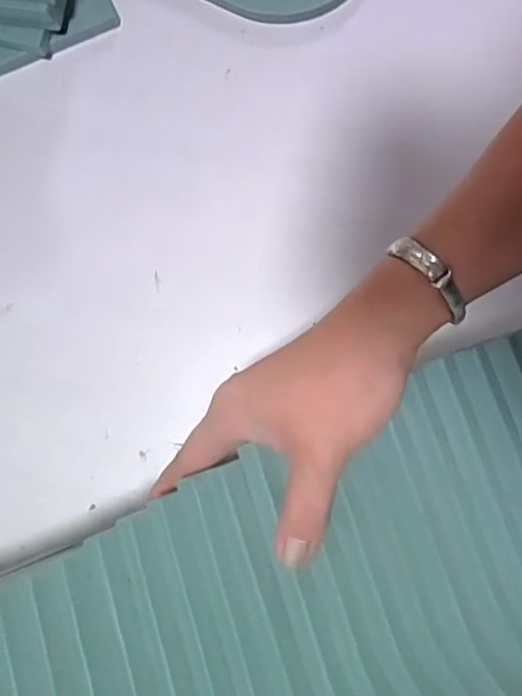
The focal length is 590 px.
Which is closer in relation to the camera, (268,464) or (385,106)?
(268,464)

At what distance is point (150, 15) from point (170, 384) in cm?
27.8

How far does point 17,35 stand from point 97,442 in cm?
29.2

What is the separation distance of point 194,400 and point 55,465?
102mm

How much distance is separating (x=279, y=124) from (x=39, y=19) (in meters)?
0.18

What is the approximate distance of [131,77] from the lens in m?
0.43

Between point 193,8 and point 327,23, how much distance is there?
0.10 meters

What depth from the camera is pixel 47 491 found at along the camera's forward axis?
402mm

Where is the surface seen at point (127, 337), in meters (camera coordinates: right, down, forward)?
(-0.089, -0.010, 0.405)

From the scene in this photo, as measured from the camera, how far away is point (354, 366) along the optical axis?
25.4cm

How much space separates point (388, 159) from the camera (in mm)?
429

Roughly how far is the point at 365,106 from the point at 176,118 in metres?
0.14

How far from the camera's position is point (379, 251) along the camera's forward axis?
416 millimetres

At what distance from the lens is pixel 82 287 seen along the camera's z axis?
16.04 inches

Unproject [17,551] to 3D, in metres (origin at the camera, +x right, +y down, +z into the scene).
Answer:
(-0.155, 0.127, 0.394)

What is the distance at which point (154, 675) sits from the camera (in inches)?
11.01

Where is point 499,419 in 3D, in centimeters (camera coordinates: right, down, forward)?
(11.4, 3.2, 28.0)

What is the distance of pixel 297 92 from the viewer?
1.393 feet

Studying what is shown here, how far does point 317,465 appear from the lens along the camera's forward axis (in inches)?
9.99

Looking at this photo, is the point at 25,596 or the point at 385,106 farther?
the point at 385,106
